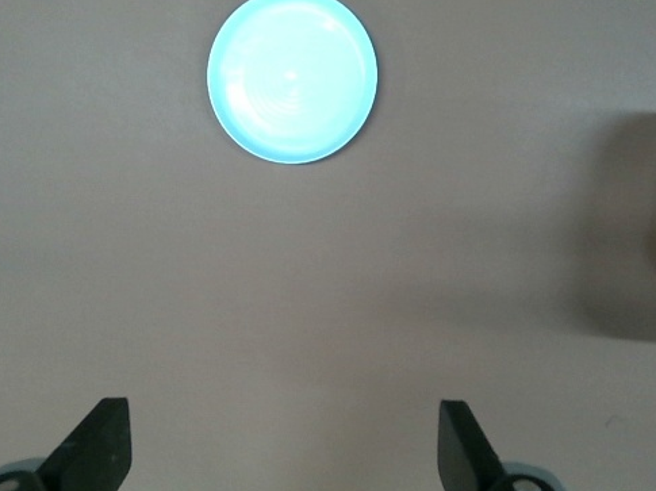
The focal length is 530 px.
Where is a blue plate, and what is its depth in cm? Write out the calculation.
Pixel: (292, 73)
Edges: (207, 75), (376, 75)
Apparent size = 376 − 207 = 169 px
Physical size ≈ 18.5 cm
Depth = focal length × physical size ÷ apparent size = 530 × 18.5 ÷ 169 = 58.0 cm
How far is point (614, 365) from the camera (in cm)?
61.0
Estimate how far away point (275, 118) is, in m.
0.586
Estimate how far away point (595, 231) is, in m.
0.588
